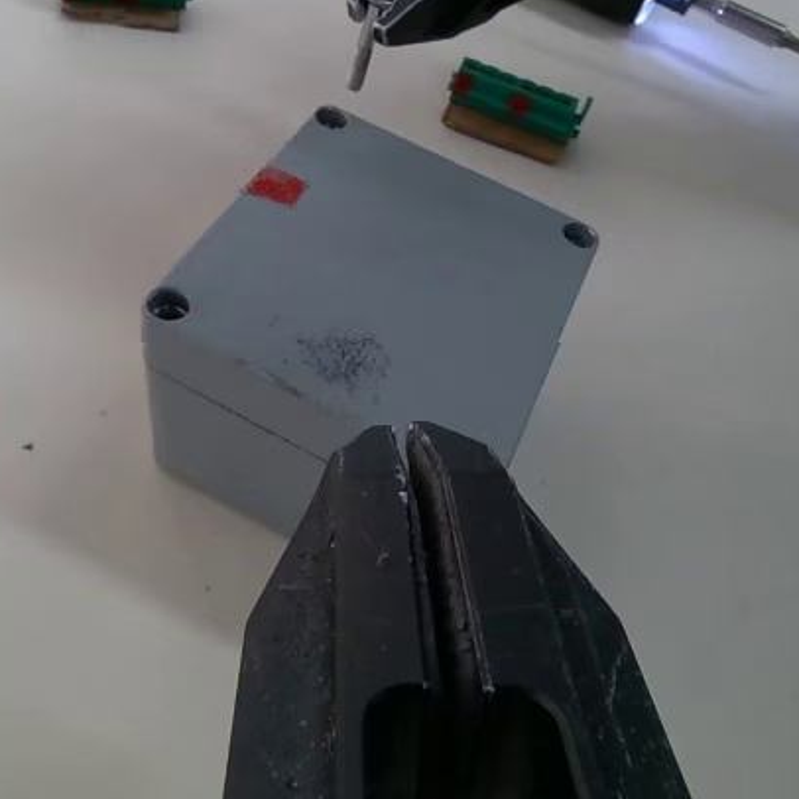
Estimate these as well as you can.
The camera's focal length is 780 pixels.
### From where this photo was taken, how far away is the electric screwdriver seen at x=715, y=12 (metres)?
0.328

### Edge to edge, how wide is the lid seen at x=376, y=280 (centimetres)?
7.2

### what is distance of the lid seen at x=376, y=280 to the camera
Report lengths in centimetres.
15.4

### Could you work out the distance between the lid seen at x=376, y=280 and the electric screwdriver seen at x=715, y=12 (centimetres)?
27.3

